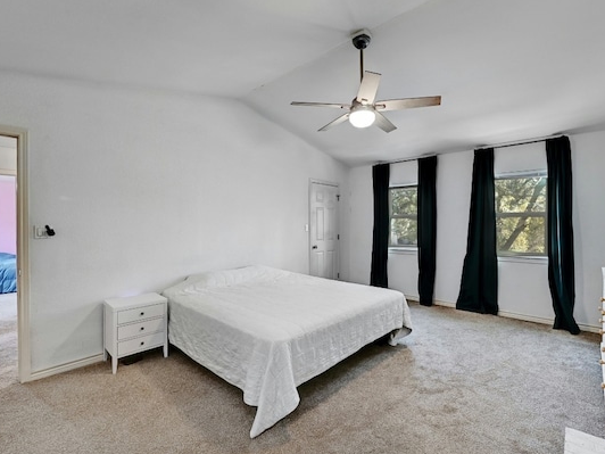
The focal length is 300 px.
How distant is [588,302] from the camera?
354 cm

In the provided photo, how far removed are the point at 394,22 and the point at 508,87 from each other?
4.61 feet

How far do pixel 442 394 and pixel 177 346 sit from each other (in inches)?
92.2

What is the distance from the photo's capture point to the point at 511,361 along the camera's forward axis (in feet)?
9.24

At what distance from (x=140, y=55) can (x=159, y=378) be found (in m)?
2.66

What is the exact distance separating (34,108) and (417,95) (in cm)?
353

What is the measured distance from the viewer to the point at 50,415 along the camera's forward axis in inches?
83.1

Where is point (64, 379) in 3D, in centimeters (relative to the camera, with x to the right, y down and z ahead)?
(-201, 129, 260)

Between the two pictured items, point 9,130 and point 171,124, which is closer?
point 9,130

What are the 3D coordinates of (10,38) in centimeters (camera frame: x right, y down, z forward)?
(-191, -124, 205)

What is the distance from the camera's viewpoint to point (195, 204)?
11.9 feet

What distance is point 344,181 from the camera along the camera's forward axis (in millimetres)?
5784

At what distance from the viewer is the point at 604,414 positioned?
78.6 inches

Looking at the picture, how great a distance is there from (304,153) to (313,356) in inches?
138

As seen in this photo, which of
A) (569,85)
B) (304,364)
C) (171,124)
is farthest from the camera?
(171,124)

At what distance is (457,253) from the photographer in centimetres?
454

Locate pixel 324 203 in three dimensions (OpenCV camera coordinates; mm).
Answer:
(406, -426, 5408)

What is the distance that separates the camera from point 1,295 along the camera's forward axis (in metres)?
5.31

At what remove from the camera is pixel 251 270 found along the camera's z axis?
3845 mm

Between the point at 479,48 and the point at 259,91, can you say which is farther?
the point at 259,91

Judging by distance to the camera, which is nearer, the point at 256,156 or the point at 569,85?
the point at 569,85

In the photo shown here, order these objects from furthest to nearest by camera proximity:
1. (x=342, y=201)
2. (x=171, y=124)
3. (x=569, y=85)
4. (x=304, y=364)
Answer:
(x=342, y=201) → (x=171, y=124) → (x=569, y=85) → (x=304, y=364)

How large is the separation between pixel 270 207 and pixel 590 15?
364 centimetres
